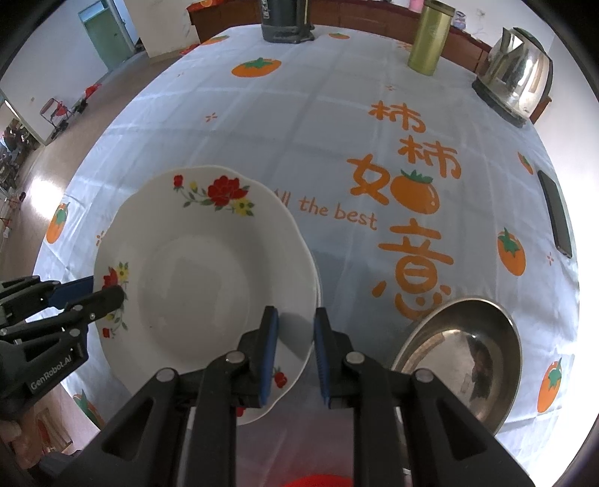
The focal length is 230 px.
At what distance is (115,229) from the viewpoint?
0.141 metres

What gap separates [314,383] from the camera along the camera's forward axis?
0.527 feet

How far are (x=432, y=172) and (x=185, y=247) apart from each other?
26.1 cm

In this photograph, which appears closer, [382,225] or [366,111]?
[382,225]

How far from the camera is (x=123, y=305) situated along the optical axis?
145 mm

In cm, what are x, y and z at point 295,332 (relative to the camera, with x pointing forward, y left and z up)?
(11.7, -0.1, -4.0)

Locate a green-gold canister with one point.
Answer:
[430,38]

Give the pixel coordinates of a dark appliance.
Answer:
(286, 22)

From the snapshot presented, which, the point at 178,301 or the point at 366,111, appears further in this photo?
the point at 366,111

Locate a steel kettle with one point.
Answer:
[516, 75]

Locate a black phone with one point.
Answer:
(558,213)

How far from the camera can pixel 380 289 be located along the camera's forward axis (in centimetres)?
18.0

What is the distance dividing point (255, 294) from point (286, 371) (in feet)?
0.178

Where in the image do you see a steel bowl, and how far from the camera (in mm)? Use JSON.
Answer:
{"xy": [464, 359], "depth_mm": 138}

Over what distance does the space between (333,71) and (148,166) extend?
324mm

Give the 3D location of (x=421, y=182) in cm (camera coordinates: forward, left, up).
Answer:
(20.9, -13.8, 7.9)

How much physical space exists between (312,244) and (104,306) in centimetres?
17.6

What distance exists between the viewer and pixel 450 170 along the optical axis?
0.701 ft

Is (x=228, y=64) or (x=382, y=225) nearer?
(x=382, y=225)

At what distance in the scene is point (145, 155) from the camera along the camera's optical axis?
25.2 cm

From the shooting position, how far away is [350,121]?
0.242 m

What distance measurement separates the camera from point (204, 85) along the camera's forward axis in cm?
29.8
